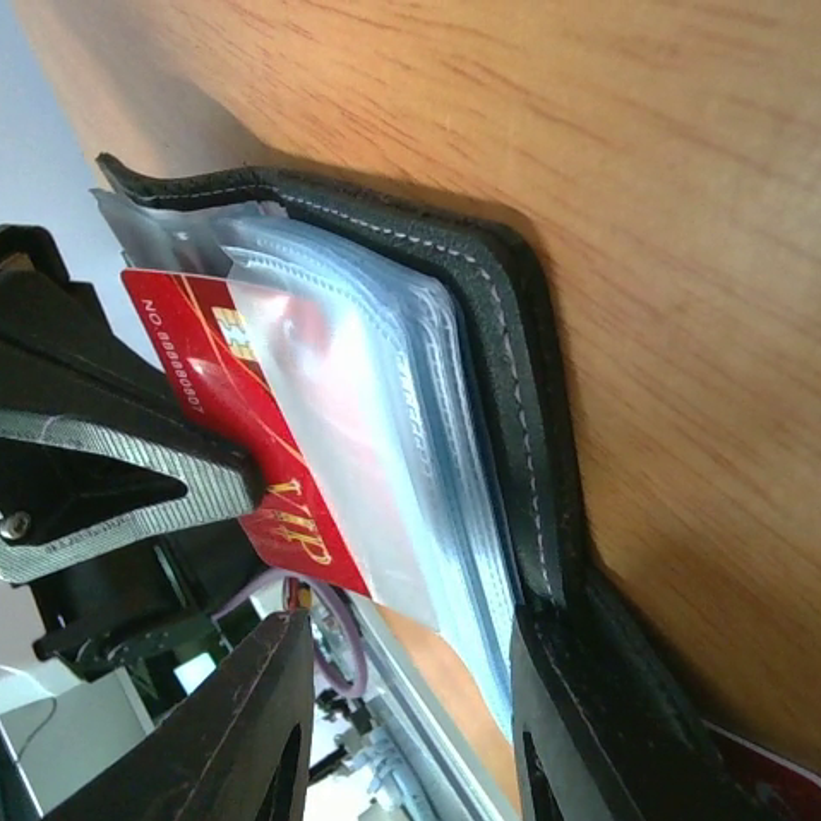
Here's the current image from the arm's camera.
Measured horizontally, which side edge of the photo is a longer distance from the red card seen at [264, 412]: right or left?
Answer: right
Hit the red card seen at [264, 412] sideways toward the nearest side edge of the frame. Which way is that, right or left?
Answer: left
